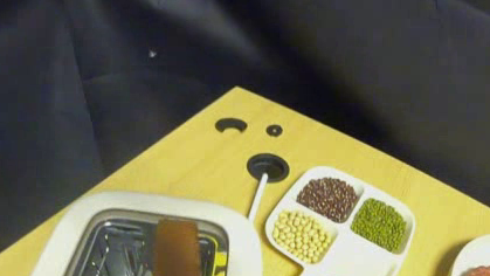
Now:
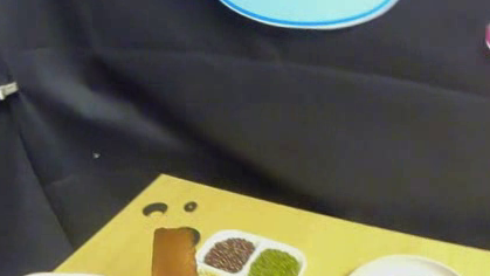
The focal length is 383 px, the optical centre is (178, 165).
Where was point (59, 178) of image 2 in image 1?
[102, 73]
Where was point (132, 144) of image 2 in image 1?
[204, 47]
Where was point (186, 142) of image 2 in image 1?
[271, 56]
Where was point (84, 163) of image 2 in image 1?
[137, 60]
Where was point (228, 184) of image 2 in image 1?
[315, 112]
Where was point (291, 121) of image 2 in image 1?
[420, 56]
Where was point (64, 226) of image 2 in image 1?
[98, 132]
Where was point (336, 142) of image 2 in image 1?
[461, 93]
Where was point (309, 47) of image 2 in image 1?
out of view
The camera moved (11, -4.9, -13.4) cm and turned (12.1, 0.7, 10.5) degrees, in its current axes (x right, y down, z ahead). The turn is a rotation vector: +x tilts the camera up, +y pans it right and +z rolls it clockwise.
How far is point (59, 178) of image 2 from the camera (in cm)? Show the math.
Same point in image 1: (102, 73)
Lens distortion: too large to triangulate
Depth ≈ 94.3 cm
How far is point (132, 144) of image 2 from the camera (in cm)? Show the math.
Same point in image 1: (204, 47)
Lens distortion: too large to triangulate
Depth ≈ 83.2 cm
